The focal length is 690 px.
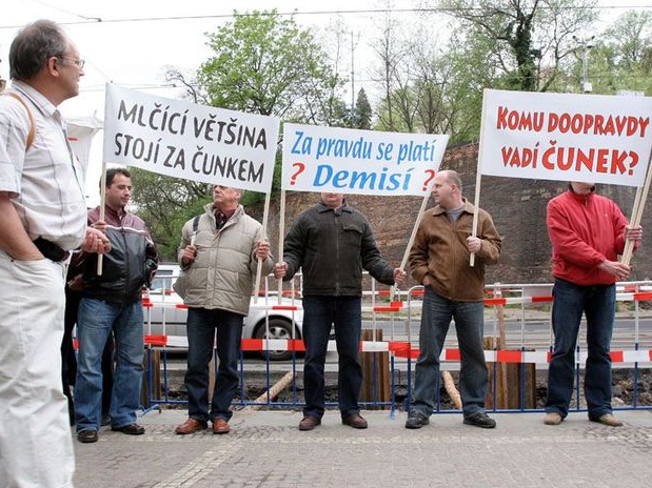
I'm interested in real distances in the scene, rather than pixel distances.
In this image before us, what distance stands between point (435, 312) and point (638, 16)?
52788mm

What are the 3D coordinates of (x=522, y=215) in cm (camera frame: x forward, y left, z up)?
(2875, -819, 121)

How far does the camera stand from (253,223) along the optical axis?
6175 millimetres

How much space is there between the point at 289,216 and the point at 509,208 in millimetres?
11705

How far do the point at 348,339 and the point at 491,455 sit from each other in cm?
165

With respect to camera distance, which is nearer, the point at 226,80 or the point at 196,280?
the point at 196,280

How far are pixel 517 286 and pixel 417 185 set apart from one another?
252 centimetres

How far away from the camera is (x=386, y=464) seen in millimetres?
4670

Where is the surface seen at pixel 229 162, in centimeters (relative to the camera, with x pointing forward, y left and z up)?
(599, 83, 70)

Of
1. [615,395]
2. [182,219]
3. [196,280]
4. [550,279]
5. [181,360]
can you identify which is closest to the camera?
[196,280]

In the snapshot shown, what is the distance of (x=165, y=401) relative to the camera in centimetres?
675

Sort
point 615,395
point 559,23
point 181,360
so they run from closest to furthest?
point 615,395 < point 181,360 < point 559,23

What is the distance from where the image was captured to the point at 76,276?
228 inches

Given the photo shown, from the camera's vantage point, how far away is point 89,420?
5.53 meters

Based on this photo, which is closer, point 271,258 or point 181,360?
point 271,258

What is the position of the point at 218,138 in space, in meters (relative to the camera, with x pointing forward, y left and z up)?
(6.00, 0.93, 0.91)

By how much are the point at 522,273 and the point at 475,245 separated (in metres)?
24.0

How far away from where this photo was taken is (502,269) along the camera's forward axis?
29337 mm

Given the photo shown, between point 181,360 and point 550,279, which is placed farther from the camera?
point 550,279

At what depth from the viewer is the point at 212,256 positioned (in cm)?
590

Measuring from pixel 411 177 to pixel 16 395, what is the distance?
4230 mm

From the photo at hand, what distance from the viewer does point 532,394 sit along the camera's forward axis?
7.61m

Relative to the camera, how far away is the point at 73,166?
10.5 feet
